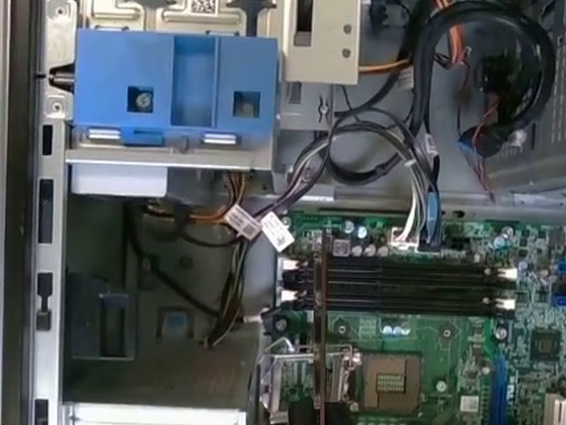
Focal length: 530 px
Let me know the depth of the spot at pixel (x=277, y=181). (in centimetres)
Roughly 35.0 centimetres from the viewpoint.
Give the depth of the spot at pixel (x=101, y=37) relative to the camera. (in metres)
Depth: 0.216 metres.
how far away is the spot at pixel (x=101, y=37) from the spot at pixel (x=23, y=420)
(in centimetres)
Roughly 16.1 centimetres.
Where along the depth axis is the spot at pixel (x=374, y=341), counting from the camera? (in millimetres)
That's 368 millimetres.
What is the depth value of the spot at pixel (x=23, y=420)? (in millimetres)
212 millimetres or so.
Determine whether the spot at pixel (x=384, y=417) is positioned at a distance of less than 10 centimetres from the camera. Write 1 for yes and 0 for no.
0
